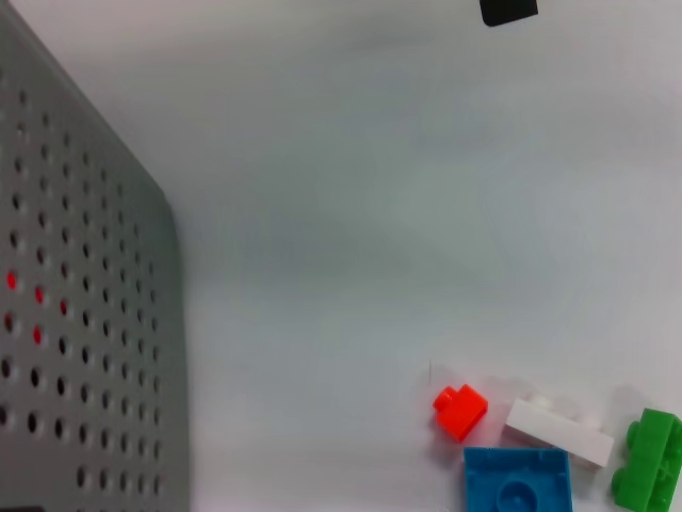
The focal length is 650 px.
The spot at (203, 358) lies at roughly 245 millimetres from the camera.
In terms of distance to the camera, between the spot at (221, 275) and the spot at (116, 459) the larger belongs to the spot at (221, 275).
The estimated depth of the spot at (581, 239) from the camera is 235 millimetres.
The segment joining the spot at (581, 239) and the spot at (668, 248) has a length of 29 millimetres.
The estimated depth of the spot at (18, 26) from the camera is 170 millimetres.
